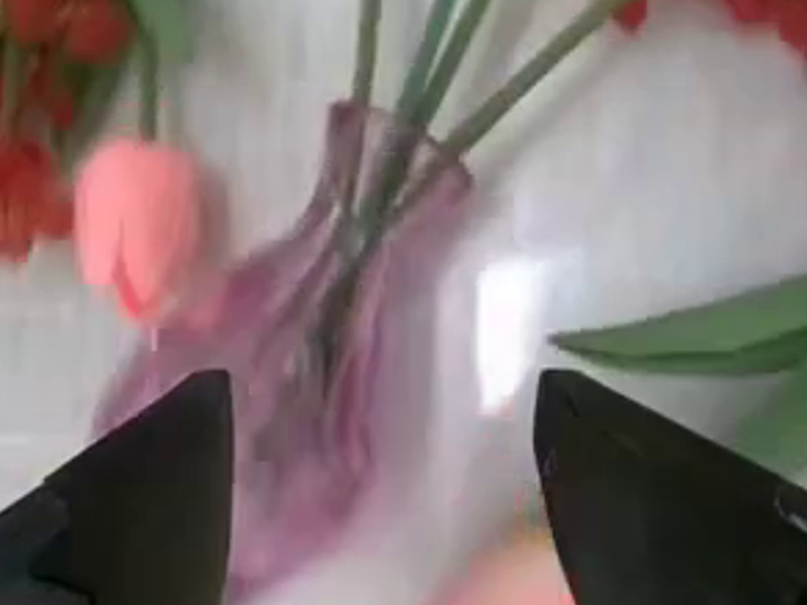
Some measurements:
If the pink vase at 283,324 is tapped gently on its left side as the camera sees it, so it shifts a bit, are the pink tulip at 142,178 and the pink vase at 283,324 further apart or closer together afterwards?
further apart
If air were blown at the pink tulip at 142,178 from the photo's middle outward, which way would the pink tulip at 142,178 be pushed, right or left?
left
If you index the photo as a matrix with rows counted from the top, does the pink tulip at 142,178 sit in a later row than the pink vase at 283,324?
no
